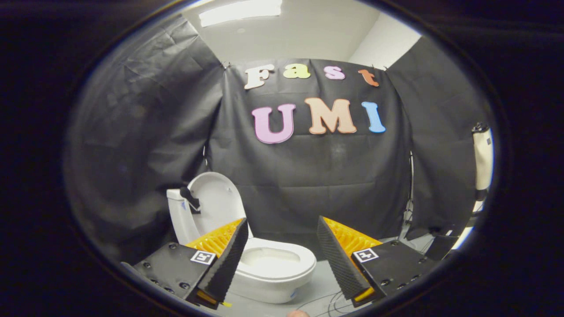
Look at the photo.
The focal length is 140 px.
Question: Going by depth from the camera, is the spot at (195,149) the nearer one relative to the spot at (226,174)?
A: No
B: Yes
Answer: B: Yes

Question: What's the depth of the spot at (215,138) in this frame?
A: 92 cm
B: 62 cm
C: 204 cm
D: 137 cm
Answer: A: 92 cm

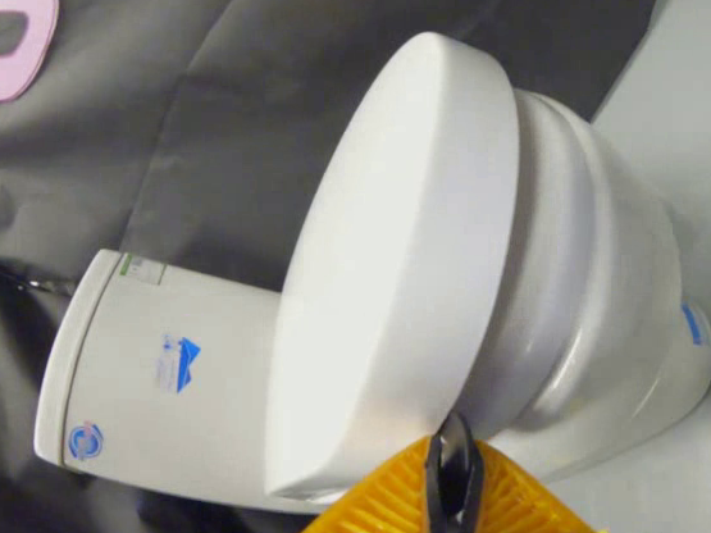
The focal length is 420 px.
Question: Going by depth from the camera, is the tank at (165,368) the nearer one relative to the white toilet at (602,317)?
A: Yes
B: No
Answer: B: No

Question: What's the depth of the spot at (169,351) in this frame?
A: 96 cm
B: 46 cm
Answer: B: 46 cm

